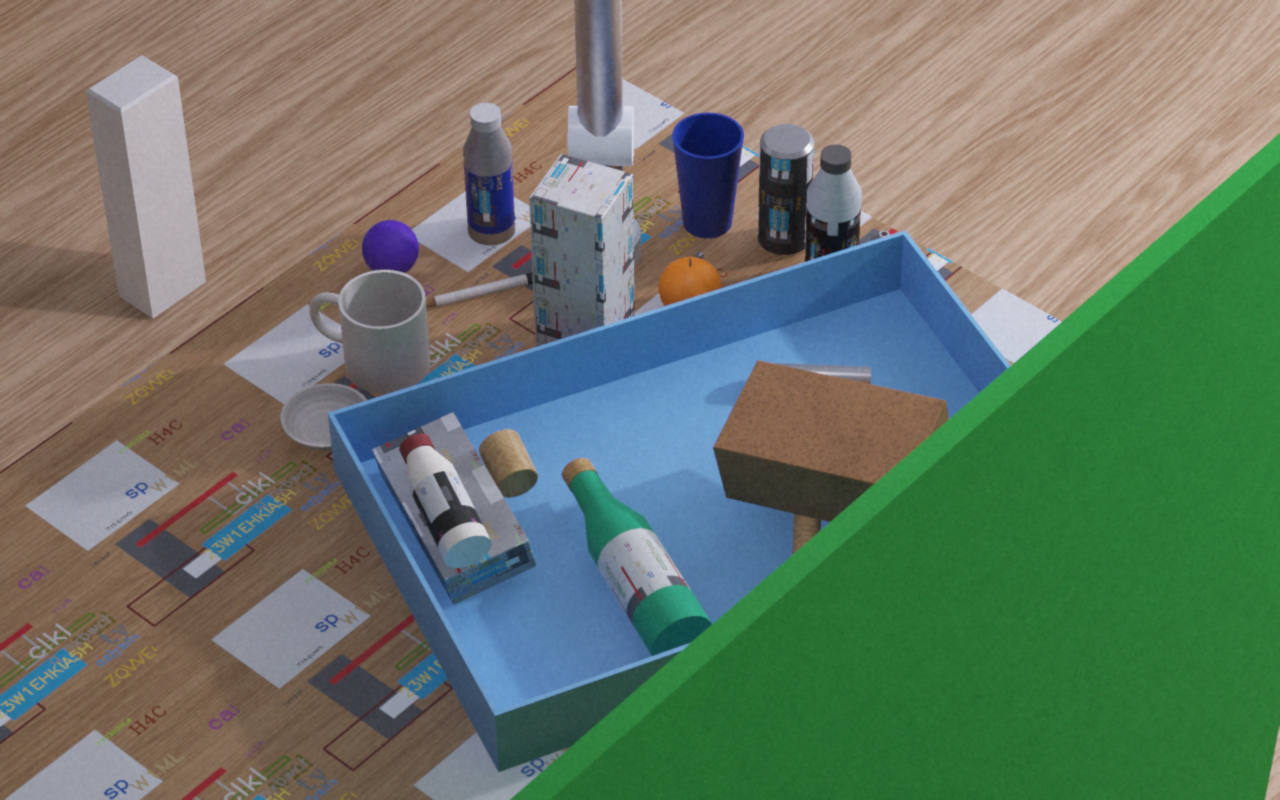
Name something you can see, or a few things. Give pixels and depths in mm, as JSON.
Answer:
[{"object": "bottle", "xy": [635, 565], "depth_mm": 2895}, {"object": "mug", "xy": [380, 330], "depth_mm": 3083}]

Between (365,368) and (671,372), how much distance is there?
0.964 feet

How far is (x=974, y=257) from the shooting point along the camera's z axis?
4.659 metres

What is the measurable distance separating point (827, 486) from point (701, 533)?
14.7cm

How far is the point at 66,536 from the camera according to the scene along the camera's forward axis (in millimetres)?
3010

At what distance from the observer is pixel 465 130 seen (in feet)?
15.979

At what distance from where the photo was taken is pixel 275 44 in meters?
5.022

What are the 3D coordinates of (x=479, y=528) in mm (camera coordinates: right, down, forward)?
(-142, 114, 2895)

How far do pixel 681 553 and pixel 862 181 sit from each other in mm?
1875

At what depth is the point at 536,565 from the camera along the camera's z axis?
2.955 metres

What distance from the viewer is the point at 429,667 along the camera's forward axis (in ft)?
9.491

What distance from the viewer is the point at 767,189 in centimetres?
322.1

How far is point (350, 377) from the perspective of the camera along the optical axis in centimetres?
315.1

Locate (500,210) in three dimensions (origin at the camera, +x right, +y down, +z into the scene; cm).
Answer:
(-13.9, -18.9, 326.3)

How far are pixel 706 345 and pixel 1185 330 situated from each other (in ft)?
2.152

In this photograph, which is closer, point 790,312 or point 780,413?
point 780,413

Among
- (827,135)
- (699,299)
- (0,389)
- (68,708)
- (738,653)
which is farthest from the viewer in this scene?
(827,135)

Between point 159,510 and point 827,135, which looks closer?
point 159,510
